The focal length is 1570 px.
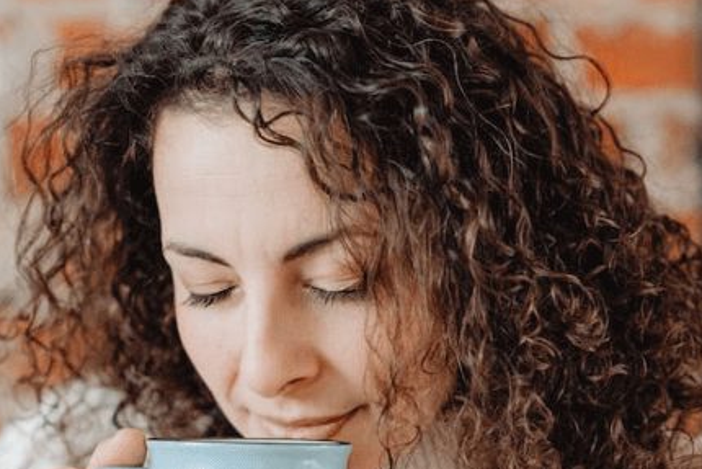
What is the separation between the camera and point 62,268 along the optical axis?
3.76 ft

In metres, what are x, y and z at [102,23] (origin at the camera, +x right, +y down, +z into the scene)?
(-0.26, -0.22, 1.64)

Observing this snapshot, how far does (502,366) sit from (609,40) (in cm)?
90

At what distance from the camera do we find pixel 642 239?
3.46 feet

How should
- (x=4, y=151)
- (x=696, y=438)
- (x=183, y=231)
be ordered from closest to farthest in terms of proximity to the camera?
(x=183, y=231), (x=696, y=438), (x=4, y=151)

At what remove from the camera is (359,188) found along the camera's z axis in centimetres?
90

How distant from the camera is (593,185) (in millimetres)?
1007

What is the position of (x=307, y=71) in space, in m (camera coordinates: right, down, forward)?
(-0.03, -0.09, 0.91)

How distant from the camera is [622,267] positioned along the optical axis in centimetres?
102

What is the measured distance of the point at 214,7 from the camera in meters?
0.99

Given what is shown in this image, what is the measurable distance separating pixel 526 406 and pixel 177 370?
0.96 ft

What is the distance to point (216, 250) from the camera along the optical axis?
2.94 feet

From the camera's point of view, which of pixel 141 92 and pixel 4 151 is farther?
pixel 4 151

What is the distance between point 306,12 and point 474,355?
0.75ft

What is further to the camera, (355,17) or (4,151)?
(4,151)

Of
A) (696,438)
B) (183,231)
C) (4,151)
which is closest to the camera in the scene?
(183,231)

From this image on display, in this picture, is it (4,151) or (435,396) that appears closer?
(435,396)

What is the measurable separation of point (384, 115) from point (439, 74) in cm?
4

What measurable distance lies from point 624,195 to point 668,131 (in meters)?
0.79

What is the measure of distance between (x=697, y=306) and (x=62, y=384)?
46 cm

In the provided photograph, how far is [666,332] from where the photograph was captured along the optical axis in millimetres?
1044

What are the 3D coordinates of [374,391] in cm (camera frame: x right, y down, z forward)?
(1, 9, 91)

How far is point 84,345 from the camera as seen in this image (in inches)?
45.8
